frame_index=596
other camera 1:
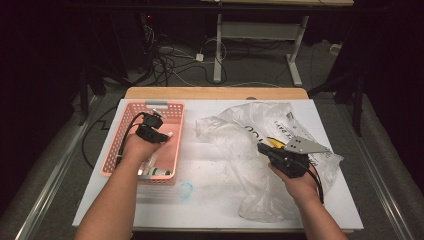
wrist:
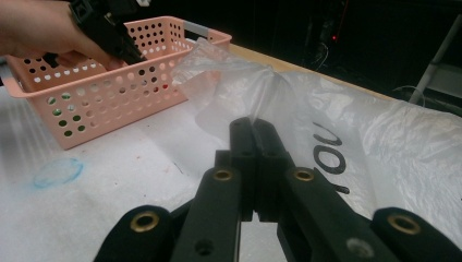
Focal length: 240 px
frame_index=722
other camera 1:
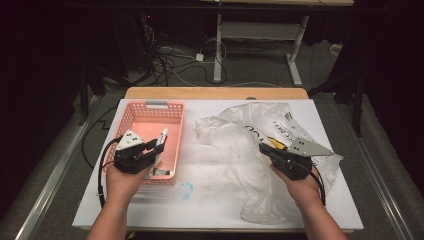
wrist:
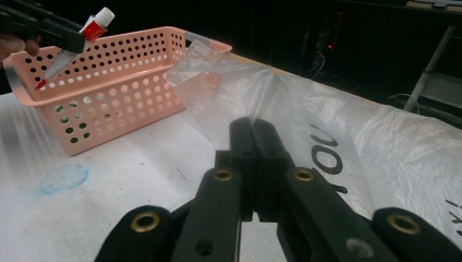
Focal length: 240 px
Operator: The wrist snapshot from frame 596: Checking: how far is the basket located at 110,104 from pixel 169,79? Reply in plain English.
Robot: 3.4 in
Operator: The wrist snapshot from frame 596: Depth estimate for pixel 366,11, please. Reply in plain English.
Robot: It's 61.9 in away.
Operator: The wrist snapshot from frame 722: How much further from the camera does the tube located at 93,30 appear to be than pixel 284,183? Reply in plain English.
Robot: 8.0 in farther.
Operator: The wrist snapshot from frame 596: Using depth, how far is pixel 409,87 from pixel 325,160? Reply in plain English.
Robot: roughly 60.8 in
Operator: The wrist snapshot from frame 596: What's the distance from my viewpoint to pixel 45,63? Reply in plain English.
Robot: Around 15.3 in.
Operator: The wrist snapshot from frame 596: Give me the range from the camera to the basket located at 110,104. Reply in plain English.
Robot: The camera is 11.7 in from the basket located at 110,104.
